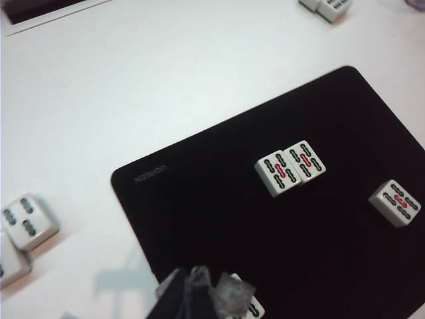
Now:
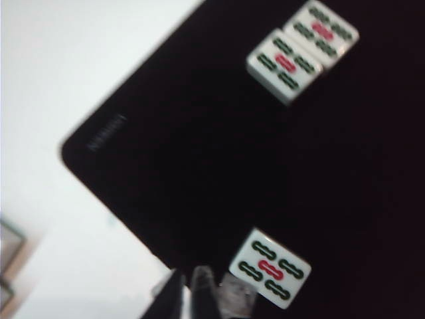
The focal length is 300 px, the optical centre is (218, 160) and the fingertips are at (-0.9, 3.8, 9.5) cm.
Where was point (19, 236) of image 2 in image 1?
[56, 225]
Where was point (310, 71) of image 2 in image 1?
[293, 180]
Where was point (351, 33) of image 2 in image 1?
[321, 166]
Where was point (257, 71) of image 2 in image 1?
[262, 169]
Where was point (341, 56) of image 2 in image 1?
[312, 178]
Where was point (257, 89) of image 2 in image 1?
[257, 180]
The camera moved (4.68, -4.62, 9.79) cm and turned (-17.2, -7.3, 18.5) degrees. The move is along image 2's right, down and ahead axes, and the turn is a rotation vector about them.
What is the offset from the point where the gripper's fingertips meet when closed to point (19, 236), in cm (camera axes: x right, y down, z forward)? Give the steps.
In image 1: (56, 225)
Lens distortion: small
Without the rotation = (56, 225) rotated by (17.2, 7.3, -18.5) degrees = (119, 172)
Disparity in x = 119 − 19 = 100 px
Pixels from centre = 119 − 218 = -99 px
Depth = (focal length × move right − pixels from centre × move ahead) / disparity = (300 × 4.68 − (-99) × 9.79) / 100 = (1404 − (-969.21)) / 100 = 2373.21 / 100 = 23.7 cm
Right of the camera ≈ -15.6 cm
Down from the camera ≈ 5.9 cm
From the fingertips = (right, down, depth) − fingertips = (-15.6, 5.9, 23.7) − (-0.9, 3.8, 9.5) = (-14.7, 2.1, 14.2) cm
Between the fingers? no
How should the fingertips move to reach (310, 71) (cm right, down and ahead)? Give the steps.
In image 1: (293, 180)
Lens distortion: small
Without the rotation = (293, 180) rotated by (17.2, 7.3, -18.5) degrees = (326, 55)
Disparity in x = 326 − 310 = 16 px
Pixels from centre = 326 − 218 = 108 px
Depth = (focal length × move right − pixels from centre × move ahead) / disparity = (300 × 4.68 − 108 × 9.79) / 16 = (1404 − 1057.32) / 16 = 346.68 / 16 = 21.7 cm
Right of the camera = (x − centre x) × depth / focal length = (310 − 218) × 21.7 / 300 = 6.7 cm
Down from the camera = (y − centre y) × depth / focal length = (71 − 160) × 21.7 / 300 = -6.4 cm
From the fingertips = (right, down, depth) − fingertips = (6.7, -6.4, 21.7) − (-0.9, 3.8, 9.5) = (7.6, -10.2, 12.2) cm
Between the fingers? no
